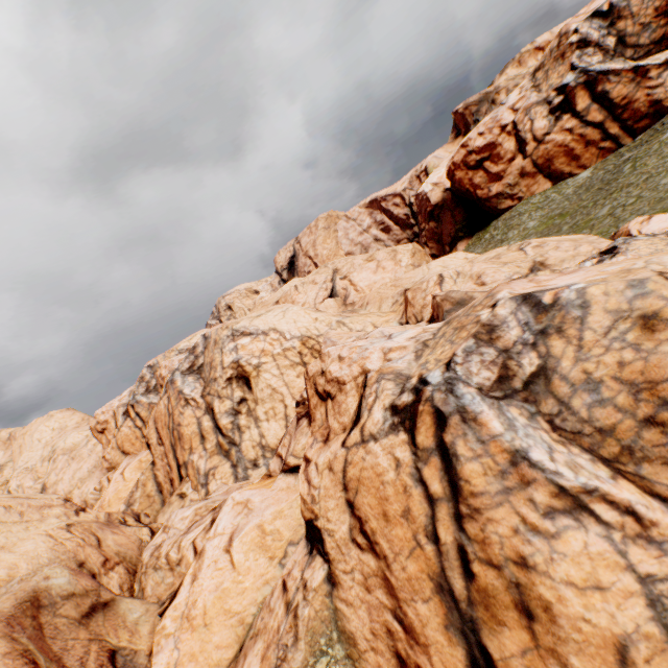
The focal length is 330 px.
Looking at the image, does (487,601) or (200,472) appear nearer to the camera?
(487,601)

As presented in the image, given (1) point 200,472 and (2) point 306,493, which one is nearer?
(2) point 306,493

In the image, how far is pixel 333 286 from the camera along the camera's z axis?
4419 cm

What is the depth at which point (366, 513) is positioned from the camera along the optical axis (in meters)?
8.81

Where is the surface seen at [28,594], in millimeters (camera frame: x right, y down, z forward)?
(-9969, 8503, 10906)

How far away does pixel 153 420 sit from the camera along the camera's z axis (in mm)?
33094

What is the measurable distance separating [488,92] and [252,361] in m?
61.2

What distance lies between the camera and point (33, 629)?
33.2 feet

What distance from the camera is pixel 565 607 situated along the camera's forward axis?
536 centimetres

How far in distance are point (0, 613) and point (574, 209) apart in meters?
42.4

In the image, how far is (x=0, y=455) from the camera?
57.3 metres

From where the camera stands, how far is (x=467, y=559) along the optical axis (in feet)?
21.6

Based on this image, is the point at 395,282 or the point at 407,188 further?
the point at 407,188

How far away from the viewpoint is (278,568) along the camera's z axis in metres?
12.2

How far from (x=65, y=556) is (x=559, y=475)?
19.0 meters

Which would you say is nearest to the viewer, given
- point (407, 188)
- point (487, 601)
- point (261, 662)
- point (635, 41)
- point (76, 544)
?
point (487, 601)

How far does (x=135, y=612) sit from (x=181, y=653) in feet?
9.99

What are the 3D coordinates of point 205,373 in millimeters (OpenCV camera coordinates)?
(-11403, 3463, 29547)

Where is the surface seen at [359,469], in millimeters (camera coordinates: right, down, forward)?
(698, 3690, 9117)

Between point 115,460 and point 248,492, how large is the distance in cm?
3540

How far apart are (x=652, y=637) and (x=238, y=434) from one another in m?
23.8

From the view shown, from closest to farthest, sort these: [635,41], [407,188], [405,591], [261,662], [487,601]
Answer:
[487,601] → [405,591] → [261,662] → [635,41] → [407,188]

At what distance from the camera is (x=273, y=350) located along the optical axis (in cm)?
2612
